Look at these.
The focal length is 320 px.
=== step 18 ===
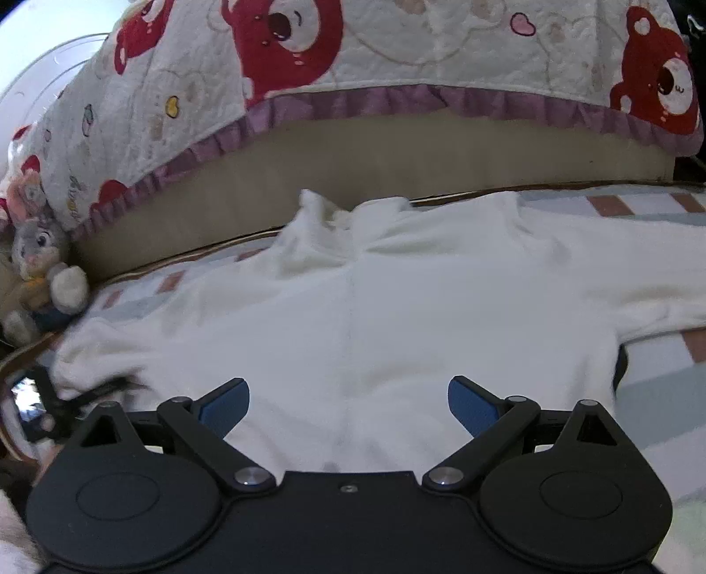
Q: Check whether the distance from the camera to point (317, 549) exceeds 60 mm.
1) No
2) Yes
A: 1
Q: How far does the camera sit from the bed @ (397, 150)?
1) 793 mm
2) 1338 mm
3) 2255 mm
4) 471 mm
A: 4
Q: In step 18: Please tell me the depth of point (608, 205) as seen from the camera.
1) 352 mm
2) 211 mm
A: 1
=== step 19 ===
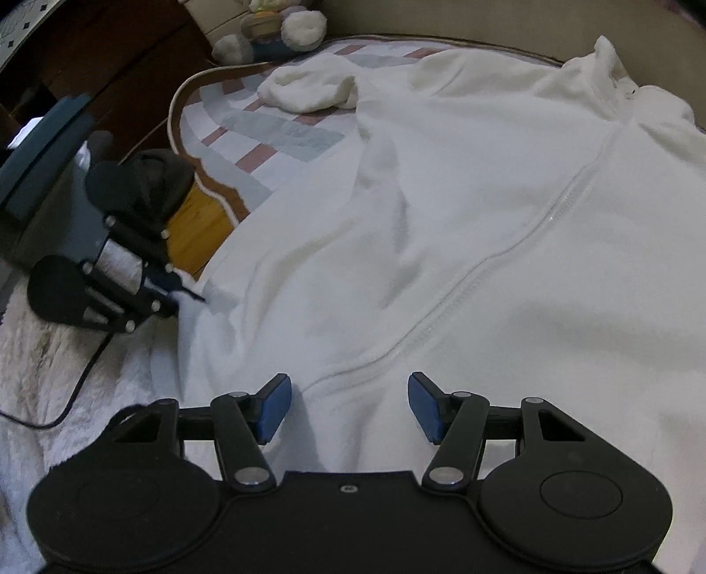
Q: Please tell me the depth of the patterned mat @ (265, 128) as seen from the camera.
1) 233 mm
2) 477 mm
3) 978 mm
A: 2
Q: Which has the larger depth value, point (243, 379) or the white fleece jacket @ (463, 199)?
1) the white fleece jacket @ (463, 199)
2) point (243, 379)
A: 1
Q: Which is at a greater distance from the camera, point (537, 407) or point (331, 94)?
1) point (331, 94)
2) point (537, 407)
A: 1
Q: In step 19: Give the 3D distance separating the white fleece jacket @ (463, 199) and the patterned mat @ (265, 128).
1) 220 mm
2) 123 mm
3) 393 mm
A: 3
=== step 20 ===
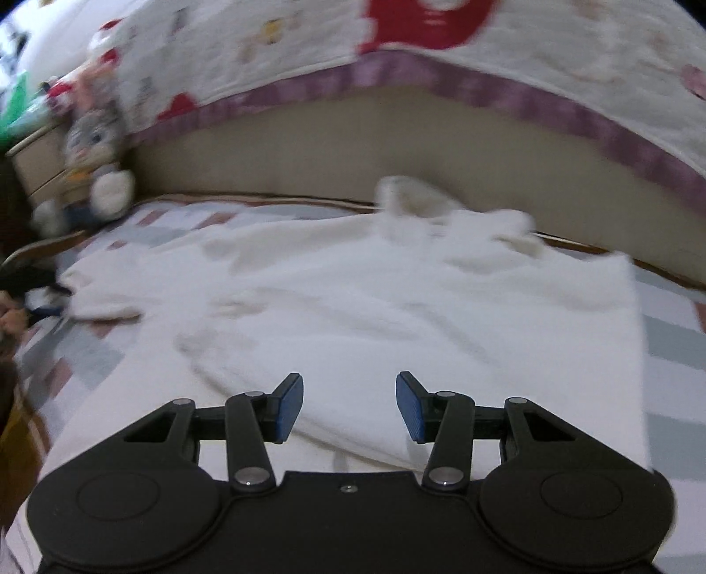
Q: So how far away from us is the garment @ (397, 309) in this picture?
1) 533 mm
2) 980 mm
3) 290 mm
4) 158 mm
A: 3
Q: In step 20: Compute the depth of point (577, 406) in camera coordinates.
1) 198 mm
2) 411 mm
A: 1
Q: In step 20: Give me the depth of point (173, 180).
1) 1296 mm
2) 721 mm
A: 2
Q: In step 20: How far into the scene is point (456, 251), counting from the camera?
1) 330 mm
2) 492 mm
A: 1
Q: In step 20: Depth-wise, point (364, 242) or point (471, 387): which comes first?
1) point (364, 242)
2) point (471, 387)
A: 2
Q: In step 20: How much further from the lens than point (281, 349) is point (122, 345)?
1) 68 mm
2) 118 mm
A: 1
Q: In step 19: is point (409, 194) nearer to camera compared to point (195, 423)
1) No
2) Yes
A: 1
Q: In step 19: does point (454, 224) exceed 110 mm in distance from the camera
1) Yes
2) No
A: 1
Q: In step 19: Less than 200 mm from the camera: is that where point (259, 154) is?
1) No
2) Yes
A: 1
